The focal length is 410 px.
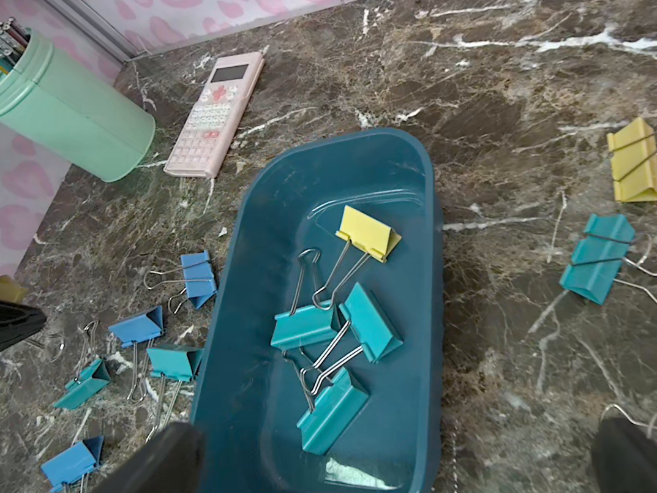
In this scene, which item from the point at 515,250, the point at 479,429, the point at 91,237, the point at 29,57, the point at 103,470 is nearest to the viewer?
the point at 479,429

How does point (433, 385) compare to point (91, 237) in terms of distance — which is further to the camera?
point (91, 237)

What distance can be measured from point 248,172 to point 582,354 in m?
0.359

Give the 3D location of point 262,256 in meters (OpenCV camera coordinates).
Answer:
(-0.050, 0.007, 0.350)

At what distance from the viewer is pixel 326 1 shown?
1.770ft

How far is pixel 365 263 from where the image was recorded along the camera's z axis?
13.43 inches

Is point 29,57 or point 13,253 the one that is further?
point 13,253

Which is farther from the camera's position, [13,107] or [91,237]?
[91,237]

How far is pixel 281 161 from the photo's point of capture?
34.4 cm

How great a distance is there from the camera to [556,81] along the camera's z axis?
305 millimetres

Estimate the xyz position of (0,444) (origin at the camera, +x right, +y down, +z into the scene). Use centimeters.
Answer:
(-33.8, 19.1, 51.1)

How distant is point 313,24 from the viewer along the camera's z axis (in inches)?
20.04

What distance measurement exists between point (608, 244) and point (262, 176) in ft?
0.845

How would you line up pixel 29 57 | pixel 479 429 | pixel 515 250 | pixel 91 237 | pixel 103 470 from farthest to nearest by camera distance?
1. pixel 91 237
2. pixel 29 57
3. pixel 103 470
4. pixel 515 250
5. pixel 479 429

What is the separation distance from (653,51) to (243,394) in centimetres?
39.0

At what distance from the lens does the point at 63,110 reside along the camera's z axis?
514 millimetres

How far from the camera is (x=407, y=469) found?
26.8 cm

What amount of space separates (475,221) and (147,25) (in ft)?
2.150

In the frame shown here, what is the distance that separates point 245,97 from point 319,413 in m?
0.357

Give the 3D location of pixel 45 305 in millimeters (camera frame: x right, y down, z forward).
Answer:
(-340, 64, 572)

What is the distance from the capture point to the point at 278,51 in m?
0.524

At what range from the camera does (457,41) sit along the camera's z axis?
37.6 cm

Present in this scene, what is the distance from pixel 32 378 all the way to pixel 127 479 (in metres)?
0.538
